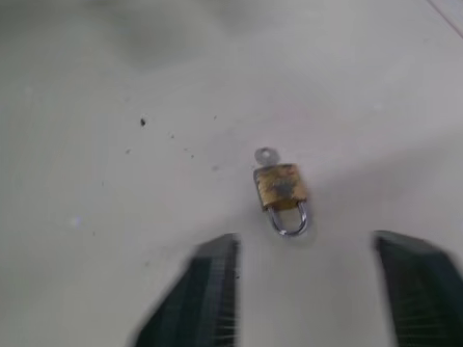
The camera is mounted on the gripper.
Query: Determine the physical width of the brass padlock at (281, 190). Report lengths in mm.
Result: 24
